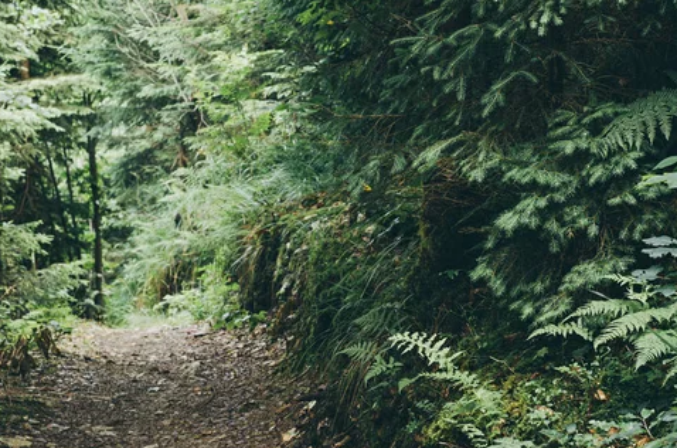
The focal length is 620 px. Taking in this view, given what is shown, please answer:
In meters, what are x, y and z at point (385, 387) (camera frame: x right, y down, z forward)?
(0.35, 1.20, 4.49)

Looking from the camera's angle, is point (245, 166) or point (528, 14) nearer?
point (528, 14)

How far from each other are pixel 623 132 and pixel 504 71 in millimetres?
945

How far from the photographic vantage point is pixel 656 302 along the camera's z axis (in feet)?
10.6

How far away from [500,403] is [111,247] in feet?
67.3

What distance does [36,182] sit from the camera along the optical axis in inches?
596

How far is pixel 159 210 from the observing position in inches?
690

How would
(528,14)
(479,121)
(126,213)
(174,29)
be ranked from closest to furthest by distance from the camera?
(528,14)
(479,121)
(174,29)
(126,213)

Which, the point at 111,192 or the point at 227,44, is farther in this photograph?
the point at 111,192

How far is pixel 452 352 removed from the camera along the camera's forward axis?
13.9 feet

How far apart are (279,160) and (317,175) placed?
1144 millimetres

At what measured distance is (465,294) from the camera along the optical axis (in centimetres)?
455

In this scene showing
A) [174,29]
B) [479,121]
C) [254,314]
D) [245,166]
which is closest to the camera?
[479,121]

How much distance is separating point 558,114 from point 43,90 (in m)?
12.8

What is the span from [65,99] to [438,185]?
44.0 ft

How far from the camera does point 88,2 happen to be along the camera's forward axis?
45.0 feet

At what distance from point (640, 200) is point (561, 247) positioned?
481mm

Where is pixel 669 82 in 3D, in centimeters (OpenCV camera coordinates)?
(198, -84, 378)

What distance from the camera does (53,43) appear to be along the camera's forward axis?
15034 millimetres

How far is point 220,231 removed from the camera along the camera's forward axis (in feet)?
34.4

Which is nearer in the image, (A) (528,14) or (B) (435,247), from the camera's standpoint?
(A) (528,14)

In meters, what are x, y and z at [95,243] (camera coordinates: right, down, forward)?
(-7.18, 0.57, 18.00)

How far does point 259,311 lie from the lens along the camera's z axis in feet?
30.6
